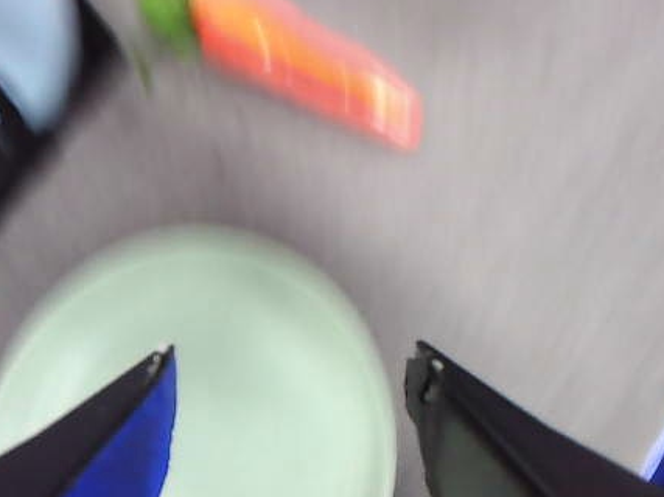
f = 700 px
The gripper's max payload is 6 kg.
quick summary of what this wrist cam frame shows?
A blurry view of a pale green round dish between dark gripper fingers, with a toy-like carrot above it on a greyish surface and a dark and light blue item at the top left.

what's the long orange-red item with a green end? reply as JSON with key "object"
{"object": "carrot"}

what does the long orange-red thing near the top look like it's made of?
It looks like shiny plastic, going by the glossy highlights.

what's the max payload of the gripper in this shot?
The gripper's max payload is 6 kg.

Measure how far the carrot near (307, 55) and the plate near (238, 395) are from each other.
18.6 cm

